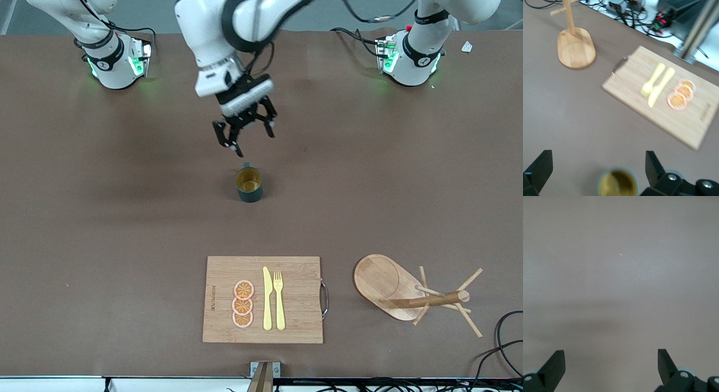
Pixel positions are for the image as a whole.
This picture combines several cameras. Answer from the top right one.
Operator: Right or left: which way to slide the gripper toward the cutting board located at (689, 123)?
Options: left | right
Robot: right
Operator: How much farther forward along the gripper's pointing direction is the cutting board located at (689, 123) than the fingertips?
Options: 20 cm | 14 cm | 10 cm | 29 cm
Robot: 29 cm
